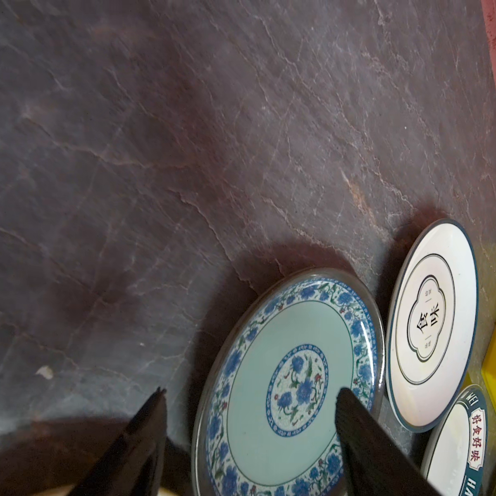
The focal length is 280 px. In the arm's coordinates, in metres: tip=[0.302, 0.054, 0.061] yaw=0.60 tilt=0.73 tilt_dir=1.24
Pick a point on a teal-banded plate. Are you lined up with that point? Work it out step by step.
Teal-banded plate: at (451, 469)
Where the gripper would land if lowered vertically: (189, 349)
Gap right in the image ≈ 0.327 m
Gap up in the image ≈ -0.215 m
Image right, in the arm's axes = (cos(yaw), sin(yaw)) = (cos(0.60), sin(0.60)) = (0.825, 0.565)
Image up, in the arm's axes = (-sin(yaw), cos(yaw)) = (-0.565, 0.825)
Move = gap right × image right + gap up × image up = 0.327 × (0.825, 0.565) + (-0.215) × (-0.565, 0.825) = (0.391, 0.007) m
Target = tip + move = (0.302, 0.054) + (0.391, 0.007) = (0.693, 0.061) m
Length of the move = √(0.391² + 0.007²) = 0.391 m
Lined up (within 0.02 m)? 0.391 ≥ 0.02, so no
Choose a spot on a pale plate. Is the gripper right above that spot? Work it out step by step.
Pale plate: at (432, 319)
Where the gripper would land if lowered vertically: (189, 349)
Gap right in the image ≈ 0.253 m
Gap up in the image ≈ -0.029 m (measured in the arm's xy plane; from this camera angle, the point appears above the landing spot)
Image right, in the arm's axes = (cos(yaw), sin(yaw)) = (cos(0.60), sin(0.60)) = (0.825, 0.565)
Image up, in the arm's axes = (-sin(yaw), cos(yaw)) = (-0.565, 0.825)
Move = gap right × image right + gap up × image up = 0.253 × (0.825, 0.565) + (-0.029) × (-0.565, 0.825) = (0.225, 0.119) m
Target = tip + move = (0.302, 0.054) + (0.225, 0.119) = (0.527, 0.173) m
Length of the move = √(0.225² + 0.119²) = 0.255 m
Lined up (within 0.02 m)? 0.255 ≥ 0.02, so no
